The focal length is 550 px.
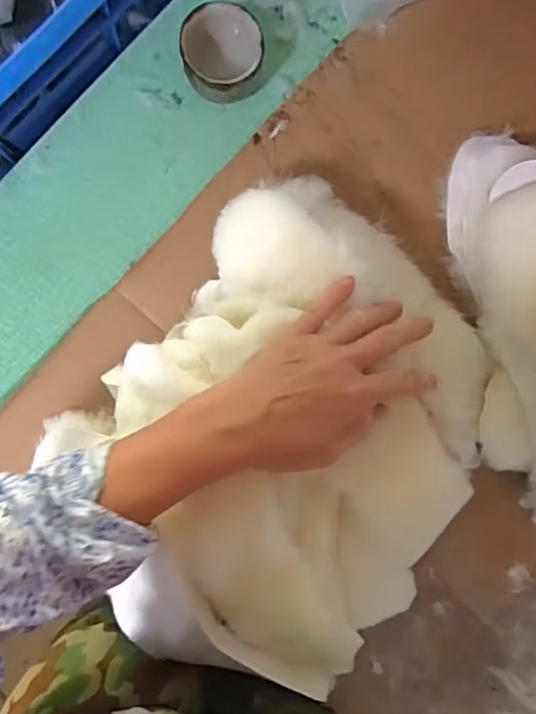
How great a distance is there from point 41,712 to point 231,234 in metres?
0.342

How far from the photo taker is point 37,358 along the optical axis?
0.456 meters

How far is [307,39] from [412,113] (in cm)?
11.0

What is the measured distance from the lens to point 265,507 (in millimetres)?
349

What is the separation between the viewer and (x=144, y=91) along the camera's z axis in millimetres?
455

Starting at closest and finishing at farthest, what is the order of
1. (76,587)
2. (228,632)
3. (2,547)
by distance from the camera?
(2,547), (76,587), (228,632)

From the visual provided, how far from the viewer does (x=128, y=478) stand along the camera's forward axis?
0.955ft

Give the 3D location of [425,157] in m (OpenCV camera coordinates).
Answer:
(0.133, -0.168, 0.458)

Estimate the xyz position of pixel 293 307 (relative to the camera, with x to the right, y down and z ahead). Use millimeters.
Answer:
(18, -34, 372)

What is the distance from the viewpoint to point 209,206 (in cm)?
45.4

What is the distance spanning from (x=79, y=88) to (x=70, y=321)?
0.638ft

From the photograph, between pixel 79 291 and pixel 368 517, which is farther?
pixel 79 291

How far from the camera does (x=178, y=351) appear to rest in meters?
0.368

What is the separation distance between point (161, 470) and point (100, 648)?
19.8 cm

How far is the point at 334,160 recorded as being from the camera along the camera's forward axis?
1.496 feet

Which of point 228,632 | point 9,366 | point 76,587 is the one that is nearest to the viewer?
point 76,587

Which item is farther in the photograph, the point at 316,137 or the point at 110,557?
the point at 316,137

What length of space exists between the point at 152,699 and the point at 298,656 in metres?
0.098

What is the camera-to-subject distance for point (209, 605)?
362mm

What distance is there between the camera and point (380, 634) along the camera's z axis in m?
0.462

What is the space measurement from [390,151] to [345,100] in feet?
0.187

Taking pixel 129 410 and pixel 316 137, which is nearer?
pixel 129 410

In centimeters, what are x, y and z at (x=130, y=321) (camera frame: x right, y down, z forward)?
(-11.3, -2.9, 45.0)
